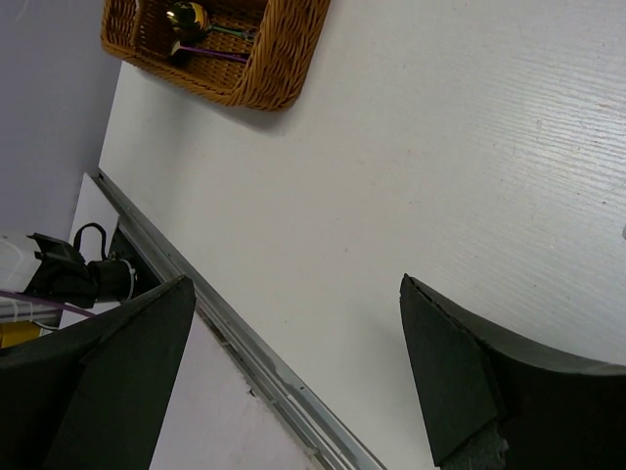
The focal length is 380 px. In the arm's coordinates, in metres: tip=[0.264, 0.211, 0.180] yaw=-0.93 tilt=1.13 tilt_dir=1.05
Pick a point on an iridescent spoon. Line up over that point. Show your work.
Iridescent spoon: at (231, 56)
Going straight down, the gripper lands at: (455, 281)
Gap right in the picture ≈ -0.242 m
Gap up in the picture ≈ 0.254 m
Picture right, in the arm's axes = (cos(yaw), sin(yaw)) = (cos(-0.93), sin(-0.93)) = (0.598, -0.802)
Picture up, in the arm's axes = (-sin(yaw), cos(yaw)) = (0.802, 0.598)
Move = gap right × picture right + gap up × picture up = -0.242 × (0.598, -0.802) + 0.254 × (0.802, 0.598) = (0.059, 0.346) m
Goal = tip + move = (0.264, 0.211) + (0.059, 0.346) = (0.323, 0.557) m
Distance to move = √(0.059² + 0.346²) = 0.351 m
Lined up before moving (within 0.02 m)? 0.351 ≥ 0.02, so no
